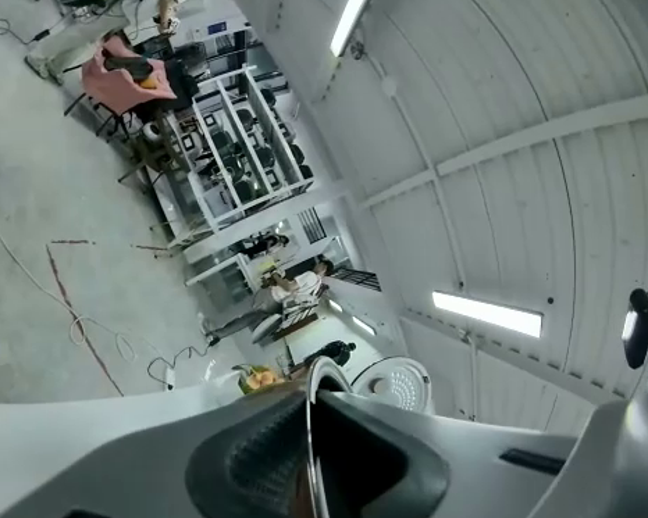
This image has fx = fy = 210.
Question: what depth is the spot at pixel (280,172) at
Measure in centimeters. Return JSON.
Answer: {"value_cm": 277.1}

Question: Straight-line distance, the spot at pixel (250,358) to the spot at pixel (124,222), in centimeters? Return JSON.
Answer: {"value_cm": 257.4}

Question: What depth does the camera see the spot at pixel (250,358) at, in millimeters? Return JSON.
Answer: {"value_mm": 2953}

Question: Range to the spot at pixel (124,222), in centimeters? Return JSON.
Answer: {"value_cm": 137.3}

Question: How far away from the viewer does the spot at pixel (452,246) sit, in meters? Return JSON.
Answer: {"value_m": 2.233}

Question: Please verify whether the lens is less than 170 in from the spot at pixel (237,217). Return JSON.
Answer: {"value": true}

